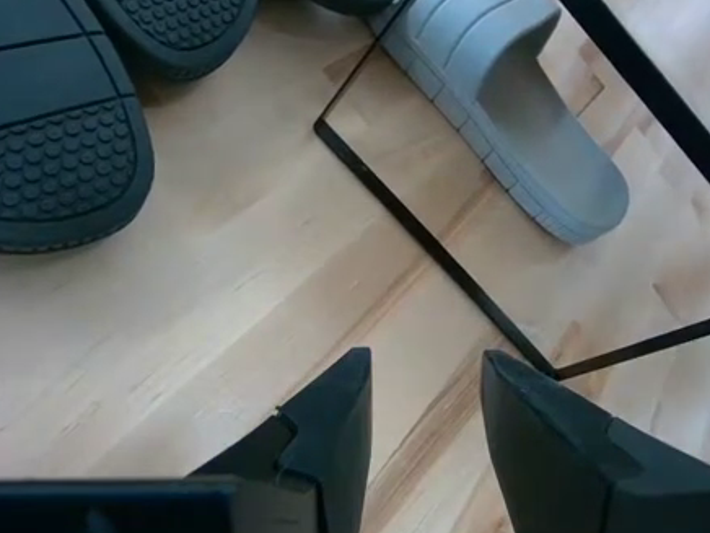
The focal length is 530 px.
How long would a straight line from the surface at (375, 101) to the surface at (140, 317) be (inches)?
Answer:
7in
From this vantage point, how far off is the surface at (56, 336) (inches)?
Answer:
Maybe 8in.
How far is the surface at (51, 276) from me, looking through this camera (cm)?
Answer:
Approximately 21cm.
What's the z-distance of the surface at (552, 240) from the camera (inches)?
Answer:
Estimated at 13in.
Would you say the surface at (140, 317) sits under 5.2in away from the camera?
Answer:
no
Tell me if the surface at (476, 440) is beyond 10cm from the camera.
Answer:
yes
